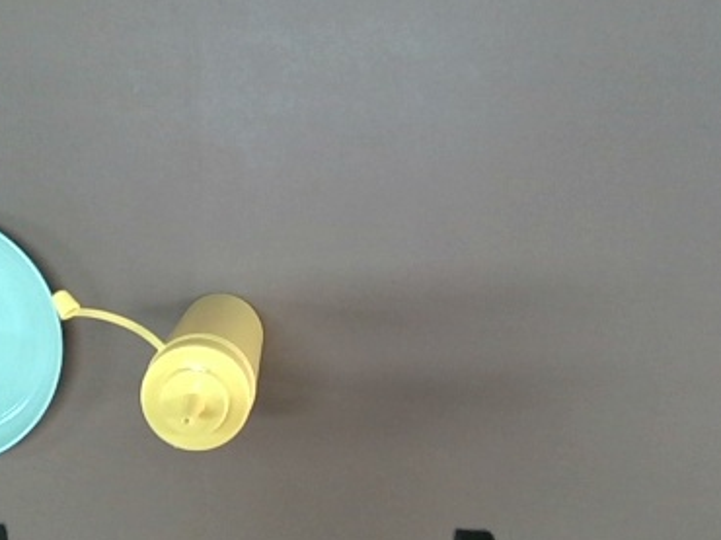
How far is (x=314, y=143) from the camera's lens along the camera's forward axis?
1.810ft

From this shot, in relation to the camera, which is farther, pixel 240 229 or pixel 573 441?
pixel 573 441

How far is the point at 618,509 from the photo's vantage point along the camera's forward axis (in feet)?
1.989

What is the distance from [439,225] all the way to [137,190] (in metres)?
0.226

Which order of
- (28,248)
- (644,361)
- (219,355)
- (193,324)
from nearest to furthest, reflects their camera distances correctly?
(219,355) < (193,324) < (28,248) < (644,361)

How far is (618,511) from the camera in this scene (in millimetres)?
606

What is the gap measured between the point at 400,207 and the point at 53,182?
0.260 meters

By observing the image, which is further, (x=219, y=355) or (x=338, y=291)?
(x=338, y=291)

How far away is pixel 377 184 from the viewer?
0.558 metres

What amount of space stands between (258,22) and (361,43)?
0.248 ft

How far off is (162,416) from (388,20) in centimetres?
31.9

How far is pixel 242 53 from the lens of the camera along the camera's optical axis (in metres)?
0.540

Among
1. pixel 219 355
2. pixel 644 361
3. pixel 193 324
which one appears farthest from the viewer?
pixel 644 361

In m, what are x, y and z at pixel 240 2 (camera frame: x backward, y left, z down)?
(-0.534, 0.086, -0.191)

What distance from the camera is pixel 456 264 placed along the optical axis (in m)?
0.570

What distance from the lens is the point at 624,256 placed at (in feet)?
1.891

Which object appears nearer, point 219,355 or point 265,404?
point 219,355

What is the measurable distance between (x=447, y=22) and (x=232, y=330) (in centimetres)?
26.8

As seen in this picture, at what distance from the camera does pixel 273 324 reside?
569 millimetres

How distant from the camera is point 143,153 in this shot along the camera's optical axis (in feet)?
1.792

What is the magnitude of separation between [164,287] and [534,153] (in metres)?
0.291

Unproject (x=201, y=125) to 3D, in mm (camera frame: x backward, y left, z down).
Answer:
(-546, 117, -106)

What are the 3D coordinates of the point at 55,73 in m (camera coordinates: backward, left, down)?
(-0.534, 0.224, -0.145)
